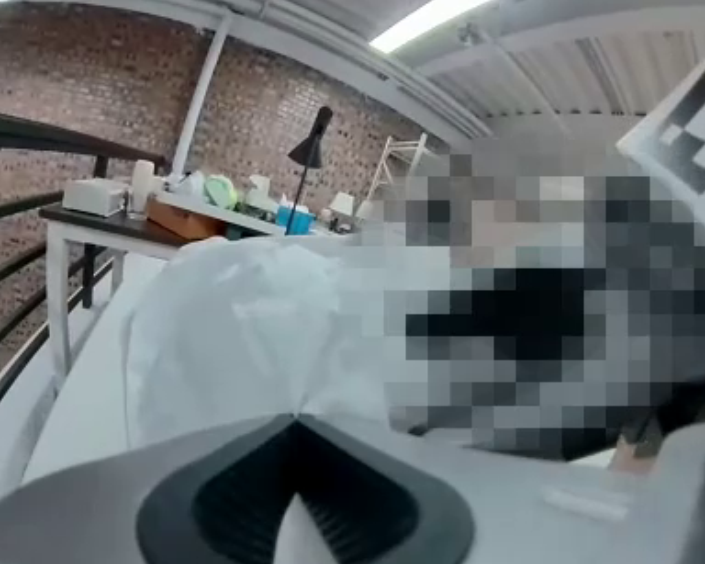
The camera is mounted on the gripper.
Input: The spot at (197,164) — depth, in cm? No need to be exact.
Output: 233 centimetres
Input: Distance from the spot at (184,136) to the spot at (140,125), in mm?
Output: 500 millimetres
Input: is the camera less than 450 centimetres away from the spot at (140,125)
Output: yep
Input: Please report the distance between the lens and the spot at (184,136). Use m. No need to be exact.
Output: 2.07 metres
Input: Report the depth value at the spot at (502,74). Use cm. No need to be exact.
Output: 250 centimetres
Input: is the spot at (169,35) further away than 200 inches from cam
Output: nope
